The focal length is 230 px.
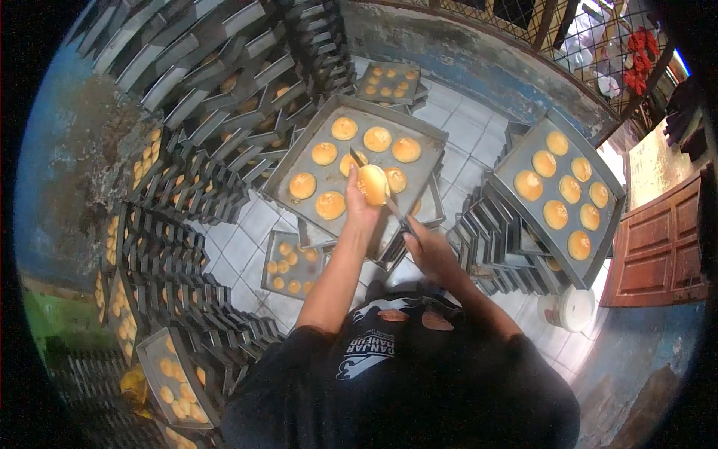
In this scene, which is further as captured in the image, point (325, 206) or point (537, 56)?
point (537, 56)

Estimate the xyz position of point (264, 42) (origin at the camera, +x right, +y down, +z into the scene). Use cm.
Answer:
(-31.5, -55.2, 49.5)

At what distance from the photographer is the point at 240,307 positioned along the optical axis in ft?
5.079

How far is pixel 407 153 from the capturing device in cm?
67.4

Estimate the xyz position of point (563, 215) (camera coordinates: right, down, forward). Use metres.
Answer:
(0.555, -0.016, 0.468)

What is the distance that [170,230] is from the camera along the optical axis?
1.286 meters

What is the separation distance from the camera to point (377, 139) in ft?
2.269

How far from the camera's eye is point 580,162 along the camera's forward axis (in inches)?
19.92

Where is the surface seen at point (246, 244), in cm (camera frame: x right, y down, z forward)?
(-95.9, 18.5, 166.7)

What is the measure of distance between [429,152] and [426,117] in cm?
126.1

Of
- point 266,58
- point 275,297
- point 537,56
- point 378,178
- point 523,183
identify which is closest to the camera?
point 378,178

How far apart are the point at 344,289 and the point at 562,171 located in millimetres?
819

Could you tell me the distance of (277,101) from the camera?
2.292 ft

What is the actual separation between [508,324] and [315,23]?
1.760m

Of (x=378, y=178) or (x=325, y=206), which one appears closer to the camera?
(x=378, y=178)

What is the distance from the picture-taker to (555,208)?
1.601 feet

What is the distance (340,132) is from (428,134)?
29.7cm

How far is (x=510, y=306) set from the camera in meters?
1.308

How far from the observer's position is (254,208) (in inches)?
66.29

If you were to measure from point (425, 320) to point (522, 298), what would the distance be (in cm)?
130.7

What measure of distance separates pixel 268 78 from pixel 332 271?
2.181 ft

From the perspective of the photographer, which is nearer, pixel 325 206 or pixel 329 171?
pixel 325 206

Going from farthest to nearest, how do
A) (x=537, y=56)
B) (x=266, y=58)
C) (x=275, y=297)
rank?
1. (x=275, y=297)
2. (x=537, y=56)
3. (x=266, y=58)
